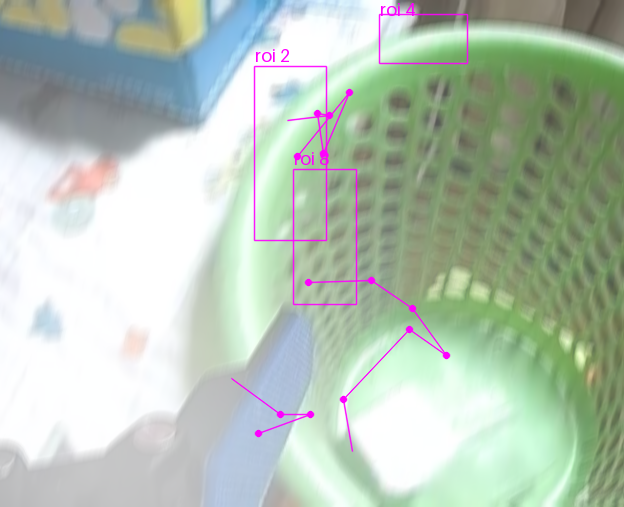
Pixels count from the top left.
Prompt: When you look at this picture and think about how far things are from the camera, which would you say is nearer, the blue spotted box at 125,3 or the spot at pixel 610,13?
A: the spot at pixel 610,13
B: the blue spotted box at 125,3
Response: B

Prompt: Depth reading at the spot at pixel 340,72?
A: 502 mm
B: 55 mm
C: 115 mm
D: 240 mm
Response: D

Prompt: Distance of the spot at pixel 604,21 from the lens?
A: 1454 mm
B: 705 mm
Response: B

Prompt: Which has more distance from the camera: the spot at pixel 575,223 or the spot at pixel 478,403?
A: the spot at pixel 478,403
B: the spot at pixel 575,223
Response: A

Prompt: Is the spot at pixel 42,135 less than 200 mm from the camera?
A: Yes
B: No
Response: B

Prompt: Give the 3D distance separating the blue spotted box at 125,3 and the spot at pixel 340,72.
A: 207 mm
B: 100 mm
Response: B

